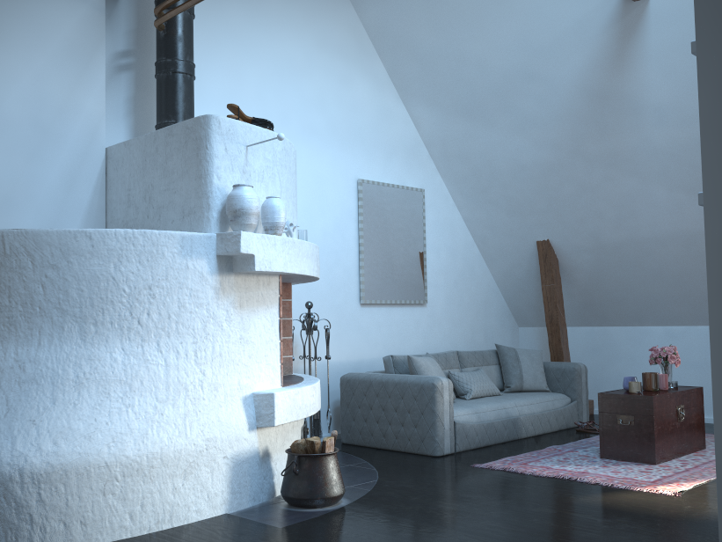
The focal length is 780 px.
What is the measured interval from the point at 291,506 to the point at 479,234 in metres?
4.78

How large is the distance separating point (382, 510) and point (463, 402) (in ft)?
8.28

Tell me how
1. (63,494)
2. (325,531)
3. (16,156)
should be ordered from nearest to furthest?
(63,494) → (325,531) → (16,156)

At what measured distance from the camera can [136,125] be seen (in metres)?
5.77

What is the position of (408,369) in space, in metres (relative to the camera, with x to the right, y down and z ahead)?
(0.41, 0.86, 6.82)

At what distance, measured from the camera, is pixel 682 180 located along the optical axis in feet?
22.7

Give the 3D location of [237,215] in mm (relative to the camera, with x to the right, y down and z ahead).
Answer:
(-712, -323, 4487)

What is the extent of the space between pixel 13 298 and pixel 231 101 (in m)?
2.92

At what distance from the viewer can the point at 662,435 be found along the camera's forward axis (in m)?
5.74

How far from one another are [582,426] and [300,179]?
11.4 feet

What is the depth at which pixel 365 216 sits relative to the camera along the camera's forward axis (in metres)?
7.45

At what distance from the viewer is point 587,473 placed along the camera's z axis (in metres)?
5.34

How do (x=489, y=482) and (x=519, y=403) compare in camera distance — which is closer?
(x=489, y=482)

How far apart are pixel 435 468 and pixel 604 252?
133 inches

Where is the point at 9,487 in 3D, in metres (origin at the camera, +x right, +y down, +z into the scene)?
(-1.65, 1.01, 3.60)

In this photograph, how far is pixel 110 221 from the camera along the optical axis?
209 inches

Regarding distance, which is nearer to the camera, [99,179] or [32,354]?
[32,354]

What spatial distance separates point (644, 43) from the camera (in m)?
6.30

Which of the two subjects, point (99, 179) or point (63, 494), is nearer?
point (63, 494)

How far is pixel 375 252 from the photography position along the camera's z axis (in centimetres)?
753

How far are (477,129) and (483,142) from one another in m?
0.15

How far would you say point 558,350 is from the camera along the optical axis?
8.24 m

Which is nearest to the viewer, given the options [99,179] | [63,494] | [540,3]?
[63,494]
